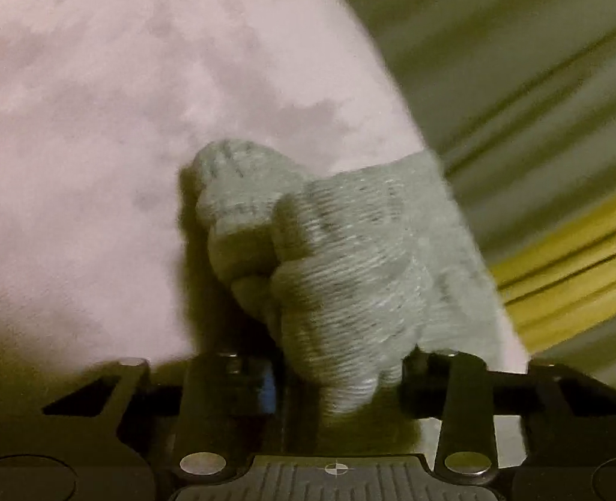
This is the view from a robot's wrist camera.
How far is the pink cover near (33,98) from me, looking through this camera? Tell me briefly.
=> Its depth is about 125mm.
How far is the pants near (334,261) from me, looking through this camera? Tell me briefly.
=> Its depth is about 111mm.
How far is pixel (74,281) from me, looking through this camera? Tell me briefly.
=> Its depth is about 119mm.
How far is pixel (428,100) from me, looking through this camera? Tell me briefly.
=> Its depth is about 1043mm.
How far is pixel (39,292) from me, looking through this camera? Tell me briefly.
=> Its depth is about 109mm.
